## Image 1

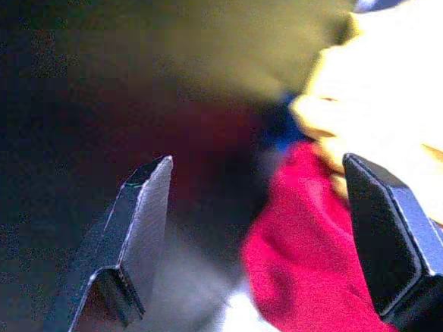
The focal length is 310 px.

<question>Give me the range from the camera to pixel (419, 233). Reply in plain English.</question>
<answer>Pixel (419, 233) appears at a camera distance of 7.0 centimetres.</answer>
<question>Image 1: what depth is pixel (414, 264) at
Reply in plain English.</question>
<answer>The estimated depth of pixel (414, 264) from the camera is 6.6 centimetres.</answer>
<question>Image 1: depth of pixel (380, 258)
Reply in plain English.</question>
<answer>The distance from the camera to pixel (380, 258) comes out to 8.1 centimetres.</answer>
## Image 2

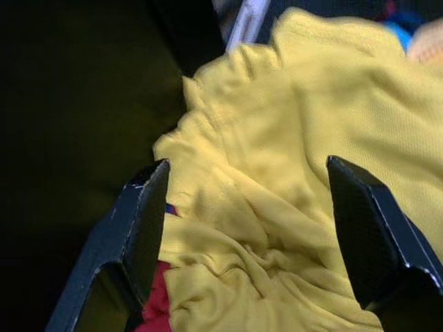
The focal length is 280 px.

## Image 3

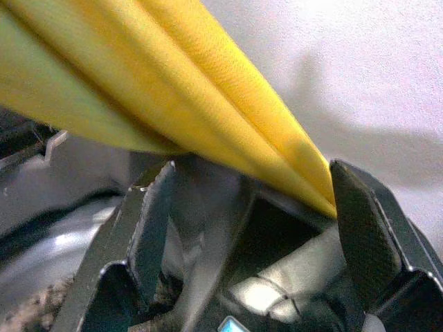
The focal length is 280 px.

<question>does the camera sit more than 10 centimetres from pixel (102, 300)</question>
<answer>Nope</answer>
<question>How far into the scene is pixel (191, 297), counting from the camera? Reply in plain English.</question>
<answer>Pixel (191, 297) appears at a camera distance of 16.1 centimetres.</answer>
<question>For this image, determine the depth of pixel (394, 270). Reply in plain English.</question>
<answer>The camera is separated from pixel (394, 270) by 6.8 centimetres.</answer>
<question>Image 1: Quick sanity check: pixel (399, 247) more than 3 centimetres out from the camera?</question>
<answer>Yep</answer>
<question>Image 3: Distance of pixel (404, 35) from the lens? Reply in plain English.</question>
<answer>The distance from the camera to pixel (404, 35) comes out to 41.9 centimetres.</answer>
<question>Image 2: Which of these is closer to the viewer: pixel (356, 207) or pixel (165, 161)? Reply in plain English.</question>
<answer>Out of pixel (356, 207) and pixel (165, 161), closest to the camera is pixel (356, 207).</answer>
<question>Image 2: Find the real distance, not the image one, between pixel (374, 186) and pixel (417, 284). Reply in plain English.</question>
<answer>The vector from pixel (374, 186) to pixel (417, 284) has a length of 2.7 centimetres.</answer>
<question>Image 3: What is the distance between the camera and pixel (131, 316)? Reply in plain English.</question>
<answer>Seen from the camera, pixel (131, 316) lies at a depth of 7.5 centimetres.</answer>
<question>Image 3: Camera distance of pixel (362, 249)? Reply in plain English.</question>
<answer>The z-distance from the camera to pixel (362, 249) is 8.2 centimetres.</answer>
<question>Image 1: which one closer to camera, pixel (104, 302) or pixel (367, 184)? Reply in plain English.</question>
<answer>Between pixel (104, 302) and pixel (367, 184), the lens is nearest to pixel (104, 302).</answer>
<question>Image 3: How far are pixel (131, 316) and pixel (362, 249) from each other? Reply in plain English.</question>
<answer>The estimated distance from pixel (362, 249) to pixel (131, 316) is 6.8 centimetres.</answer>
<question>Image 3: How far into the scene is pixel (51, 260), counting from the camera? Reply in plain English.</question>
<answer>Pixel (51, 260) has a depth from the camera of 43.9 centimetres.</answer>
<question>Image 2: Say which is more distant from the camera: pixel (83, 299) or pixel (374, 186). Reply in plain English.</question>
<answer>From the camera's viewpoint, the farther of pixel (83, 299) and pixel (374, 186) is pixel (374, 186).</answer>
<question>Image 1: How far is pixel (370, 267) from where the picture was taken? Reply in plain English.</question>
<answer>Seen from the camera, pixel (370, 267) lies at a depth of 8.7 centimetres.</answer>
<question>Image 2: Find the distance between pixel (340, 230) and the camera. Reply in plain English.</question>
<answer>The camera is separated from pixel (340, 230) by 9.9 centimetres.</answer>
